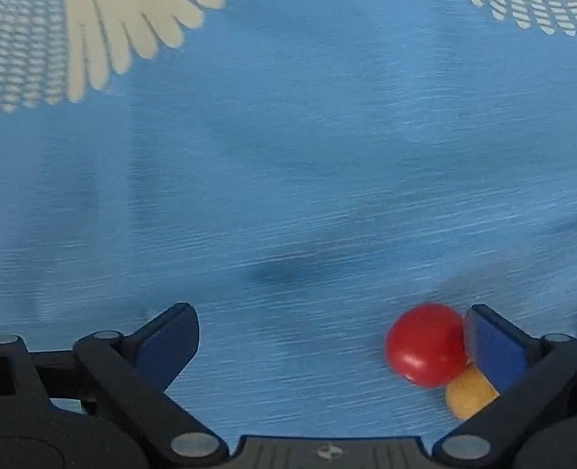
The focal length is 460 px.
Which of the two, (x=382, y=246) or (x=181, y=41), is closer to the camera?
(x=382, y=246)

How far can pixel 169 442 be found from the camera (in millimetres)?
65

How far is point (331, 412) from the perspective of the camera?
0.531ft

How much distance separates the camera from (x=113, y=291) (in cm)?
17.6

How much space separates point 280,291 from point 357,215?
0.137 feet

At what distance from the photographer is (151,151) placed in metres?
0.19

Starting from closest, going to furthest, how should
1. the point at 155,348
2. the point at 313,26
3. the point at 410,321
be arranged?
the point at 155,348, the point at 410,321, the point at 313,26

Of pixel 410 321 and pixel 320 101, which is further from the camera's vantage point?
pixel 320 101

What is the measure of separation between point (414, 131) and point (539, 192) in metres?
0.06

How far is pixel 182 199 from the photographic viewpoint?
184 mm

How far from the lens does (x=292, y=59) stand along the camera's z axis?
0.20 m

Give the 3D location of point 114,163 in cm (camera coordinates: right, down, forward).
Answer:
(-7.6, -2.9, 18.9)

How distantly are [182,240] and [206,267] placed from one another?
0.59 inches

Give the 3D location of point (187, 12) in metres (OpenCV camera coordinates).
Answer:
(-0.052, -0.107, 0.205)

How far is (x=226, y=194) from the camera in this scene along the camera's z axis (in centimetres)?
18.3

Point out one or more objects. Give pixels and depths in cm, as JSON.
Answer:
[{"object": "round red tomato", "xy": [425, 343], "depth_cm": 14.9}, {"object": "yellow ball fruit", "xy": [465, 396], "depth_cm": 14.7}, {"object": "blue cloth", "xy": [285, 157], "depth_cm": 18.6}]

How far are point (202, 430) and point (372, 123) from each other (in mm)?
150

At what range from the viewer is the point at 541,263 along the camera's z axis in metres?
0.17
